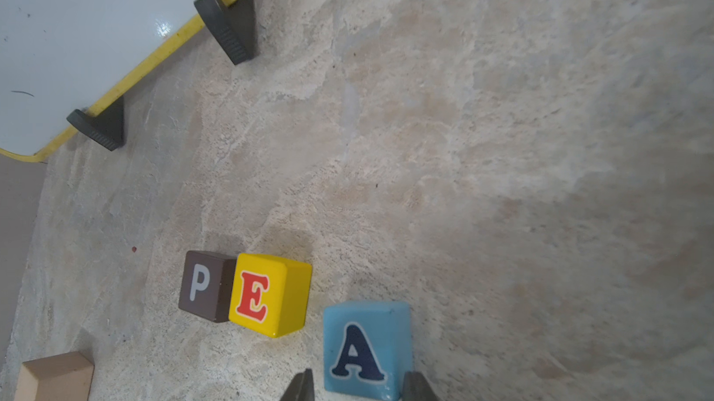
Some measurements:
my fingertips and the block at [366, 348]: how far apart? 1cm in a straight line.
